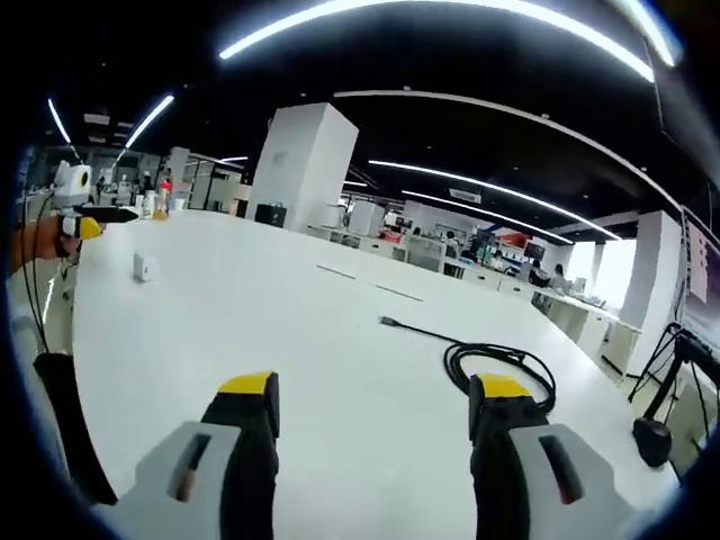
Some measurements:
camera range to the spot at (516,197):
4.49 m
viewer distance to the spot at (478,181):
4.42 m
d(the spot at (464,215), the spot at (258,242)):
5.28 m
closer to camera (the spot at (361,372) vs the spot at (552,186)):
the spot at (361,372)
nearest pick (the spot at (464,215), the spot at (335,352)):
the spot at (335,352)
